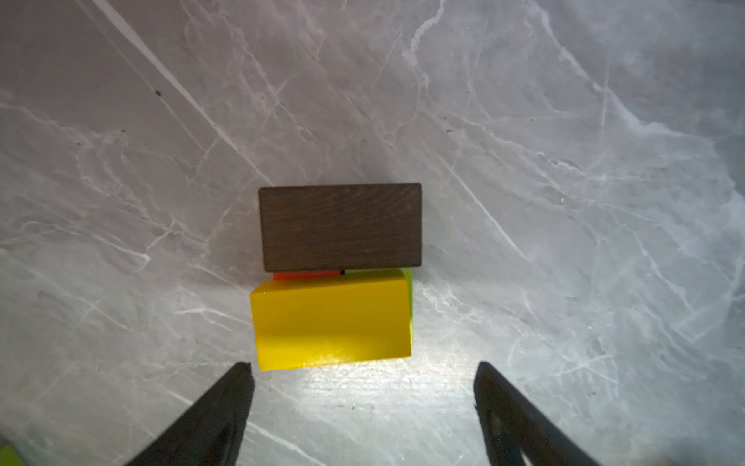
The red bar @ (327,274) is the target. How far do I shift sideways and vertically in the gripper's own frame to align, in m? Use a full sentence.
In gripper coordinates, pointing the fingers straight at the red bar @ (327,274) calls for a shift of 0.014 m left and 0.023 m up.
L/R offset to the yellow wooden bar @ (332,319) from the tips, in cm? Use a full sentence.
The off-center distance of the yellow wooden bar @ (332,319) from the gripper centerline is 1.1 cm left.
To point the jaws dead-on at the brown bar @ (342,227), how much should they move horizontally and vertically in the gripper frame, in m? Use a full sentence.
The sideways and vertical offset from the gripper's axis to the brown bar @ (342,227) is 0.006 m left and 0.045 m up.
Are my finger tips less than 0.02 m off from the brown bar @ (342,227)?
no
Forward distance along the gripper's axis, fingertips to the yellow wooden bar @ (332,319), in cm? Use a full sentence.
Ignoring sideways offset, the yellow wooden bar @ (332,319) is ahead of the fingertips along the gripper's axis by 1.4 cm.
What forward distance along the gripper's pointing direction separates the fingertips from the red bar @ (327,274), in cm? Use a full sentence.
The forward offset of the red bar @ (327,274) from the gripper's fingertips along the gripper's axis is 2.9 cm.
